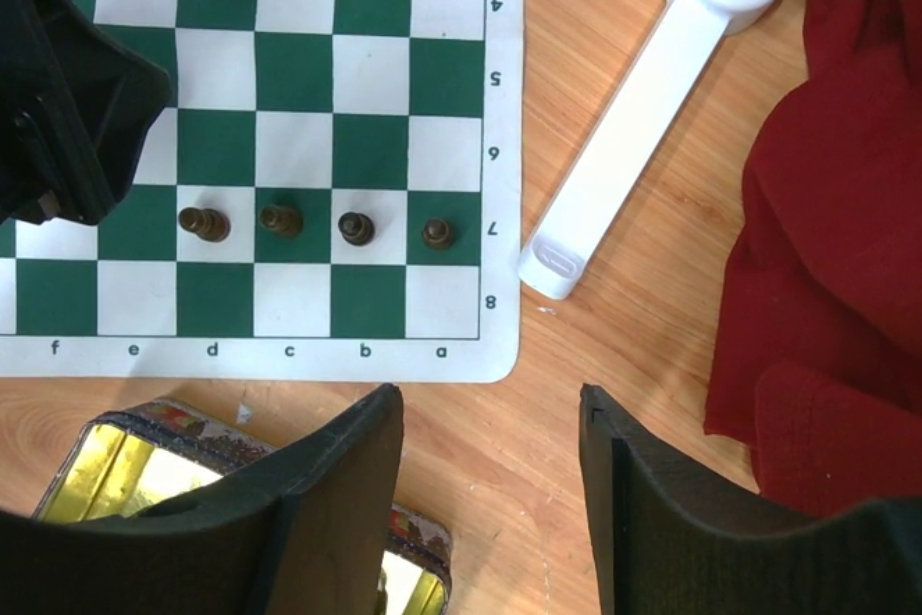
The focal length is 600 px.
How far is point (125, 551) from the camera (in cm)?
4.5
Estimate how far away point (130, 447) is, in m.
0.24
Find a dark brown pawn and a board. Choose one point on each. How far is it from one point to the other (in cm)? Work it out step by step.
Dark brown pawn: pixel (200, 220), depth: about 26.8 cm
Board: pixel (344, 110), depth: about 29.3 cm
Difference across the image: about 8.2 cm
Depth difference = 29.3 - 26.8 = 2.5 cm
Straight-line distance = sqrt(difference across the image^2 + depth difference^2) = sqrt(8.2^2 + 2.5^2) = 8.6 cm
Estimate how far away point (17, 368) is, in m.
0.28
